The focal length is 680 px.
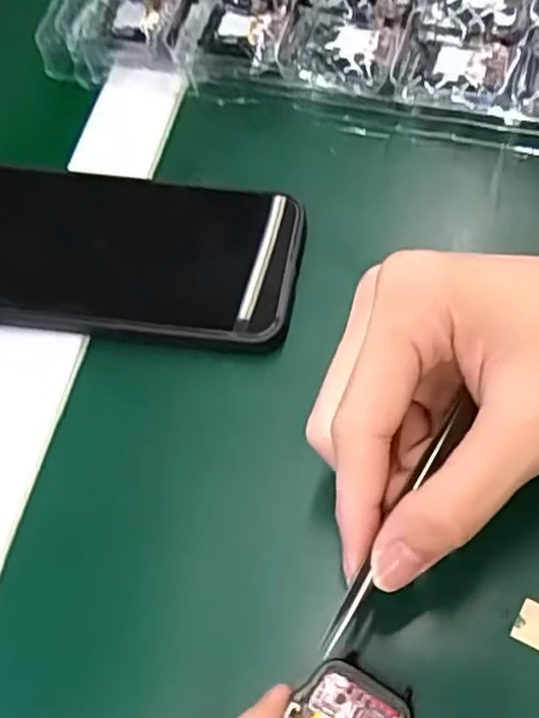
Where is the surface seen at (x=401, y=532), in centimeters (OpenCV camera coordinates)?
(4.0, 5.2, 19.3)

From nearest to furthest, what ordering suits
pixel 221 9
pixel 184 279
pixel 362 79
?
pixel 184 279, pixel 362 79, pixel 221 9

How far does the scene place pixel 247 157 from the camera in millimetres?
363

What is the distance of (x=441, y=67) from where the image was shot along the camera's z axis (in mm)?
346

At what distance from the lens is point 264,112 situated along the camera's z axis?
0.357 meters

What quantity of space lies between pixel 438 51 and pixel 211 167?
4.79 inches

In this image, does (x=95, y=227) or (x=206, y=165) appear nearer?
(x=95, y=227)

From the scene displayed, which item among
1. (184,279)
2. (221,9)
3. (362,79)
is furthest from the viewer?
(221,9)

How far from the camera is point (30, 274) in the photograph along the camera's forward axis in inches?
12.43

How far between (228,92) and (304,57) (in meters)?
0.040

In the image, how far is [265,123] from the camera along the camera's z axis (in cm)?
35.8

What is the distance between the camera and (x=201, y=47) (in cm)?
38.0

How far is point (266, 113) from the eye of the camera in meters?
0.357

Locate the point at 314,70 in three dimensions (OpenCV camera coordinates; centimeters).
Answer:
(2.6, -12.7, 34.9)

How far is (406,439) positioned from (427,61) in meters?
0.204

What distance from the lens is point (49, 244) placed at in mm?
319

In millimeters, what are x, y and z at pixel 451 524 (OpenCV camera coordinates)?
(53, 48, 184)

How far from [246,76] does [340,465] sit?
0.743 feet

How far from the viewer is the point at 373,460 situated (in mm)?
202

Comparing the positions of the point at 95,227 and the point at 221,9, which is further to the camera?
the point at 221,9

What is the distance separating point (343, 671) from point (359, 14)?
0.310 m

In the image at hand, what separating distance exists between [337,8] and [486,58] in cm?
7.8
